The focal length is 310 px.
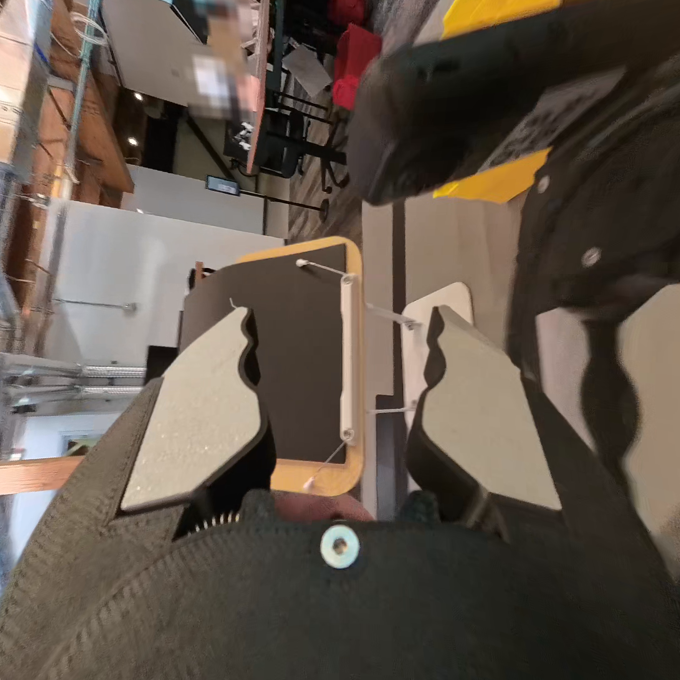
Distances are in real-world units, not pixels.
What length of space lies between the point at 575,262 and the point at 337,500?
0.392ft

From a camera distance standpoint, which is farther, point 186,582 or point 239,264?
point 239,264

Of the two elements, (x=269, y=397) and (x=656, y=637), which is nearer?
(x=656, y=637)

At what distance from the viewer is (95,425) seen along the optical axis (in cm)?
334.7

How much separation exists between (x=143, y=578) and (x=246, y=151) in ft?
10.065

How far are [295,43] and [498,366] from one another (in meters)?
3.924

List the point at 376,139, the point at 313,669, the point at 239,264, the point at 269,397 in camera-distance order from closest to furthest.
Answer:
1. the point at 313,669
2. the point at 376,139
3. the point at 269,397
4. the point at 239,264

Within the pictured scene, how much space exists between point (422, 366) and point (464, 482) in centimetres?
45.9

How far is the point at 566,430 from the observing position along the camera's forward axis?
7.2cm

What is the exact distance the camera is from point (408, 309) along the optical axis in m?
0.562

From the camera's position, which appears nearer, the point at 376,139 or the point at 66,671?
the point at 66,671

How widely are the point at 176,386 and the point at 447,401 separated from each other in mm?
72

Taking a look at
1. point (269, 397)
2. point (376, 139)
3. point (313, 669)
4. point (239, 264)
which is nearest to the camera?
point (313, 669)

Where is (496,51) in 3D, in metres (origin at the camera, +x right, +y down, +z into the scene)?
(0.040, -0.073, 0.076)

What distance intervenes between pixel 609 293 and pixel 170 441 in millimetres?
140

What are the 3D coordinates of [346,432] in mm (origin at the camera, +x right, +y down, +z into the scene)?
(8, 110, 370)

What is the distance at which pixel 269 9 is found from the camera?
2115 millimetres

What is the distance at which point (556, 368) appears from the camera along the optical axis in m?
0.123

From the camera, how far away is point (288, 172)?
282.4 cm

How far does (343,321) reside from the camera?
385 millimetres

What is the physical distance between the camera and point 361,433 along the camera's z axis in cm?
37.7

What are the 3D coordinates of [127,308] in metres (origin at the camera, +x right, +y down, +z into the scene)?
(-2.773, -0.413, 4.054)

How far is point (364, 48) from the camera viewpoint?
87.28 inches
